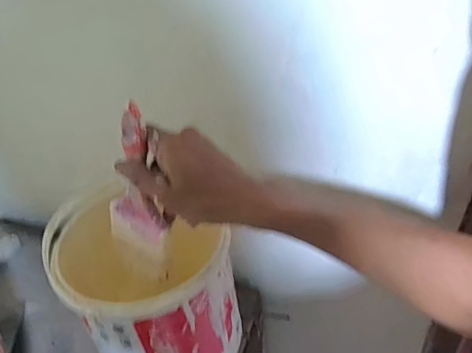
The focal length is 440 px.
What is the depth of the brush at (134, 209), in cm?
41.7
